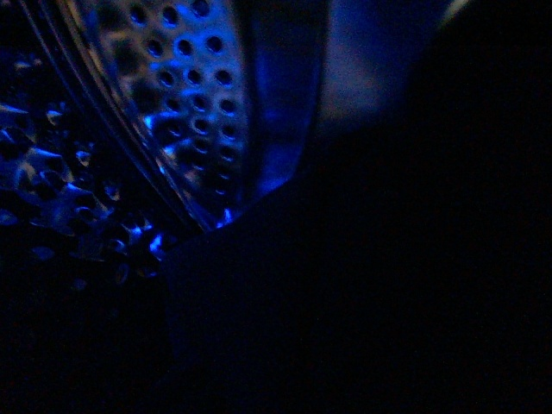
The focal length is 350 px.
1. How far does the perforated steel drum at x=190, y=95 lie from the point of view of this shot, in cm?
20.3 cm
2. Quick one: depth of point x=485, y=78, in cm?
12.5 cm
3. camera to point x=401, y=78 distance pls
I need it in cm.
14.9 cm
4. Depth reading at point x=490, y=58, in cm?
13.1 cm
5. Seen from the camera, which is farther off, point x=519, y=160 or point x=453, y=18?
point x=453, y=18
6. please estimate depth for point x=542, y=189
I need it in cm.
8.9 cm
